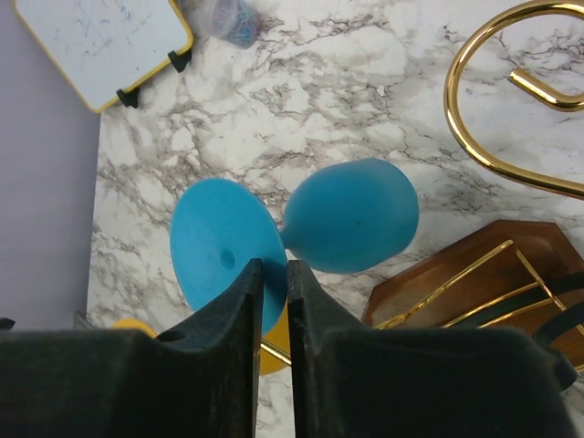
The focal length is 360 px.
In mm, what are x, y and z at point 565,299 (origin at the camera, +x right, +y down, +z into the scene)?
(227, 66, 296)

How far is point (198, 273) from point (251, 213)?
0.155ft

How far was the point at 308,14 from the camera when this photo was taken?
0.44m

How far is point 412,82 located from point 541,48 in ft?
0.37

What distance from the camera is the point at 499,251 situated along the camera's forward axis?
32.7cm

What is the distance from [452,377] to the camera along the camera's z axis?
0.03m

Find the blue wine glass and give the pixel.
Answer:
(351,214)

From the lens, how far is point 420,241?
14.99 inches

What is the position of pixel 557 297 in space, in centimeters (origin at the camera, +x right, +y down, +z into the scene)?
(21.8, 6.3, 29.4)

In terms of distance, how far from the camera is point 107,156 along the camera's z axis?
2.378 ft

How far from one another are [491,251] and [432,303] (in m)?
0.08

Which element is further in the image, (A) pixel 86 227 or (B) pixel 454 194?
(A) pixel 86 227

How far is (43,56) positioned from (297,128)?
0.54 meters

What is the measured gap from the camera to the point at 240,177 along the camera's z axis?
52.1cm

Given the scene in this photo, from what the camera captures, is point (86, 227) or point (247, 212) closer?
point (247, 212)

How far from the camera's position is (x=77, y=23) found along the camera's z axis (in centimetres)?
57.6

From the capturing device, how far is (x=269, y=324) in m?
0.15

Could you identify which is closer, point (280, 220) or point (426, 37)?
point (426, 37)
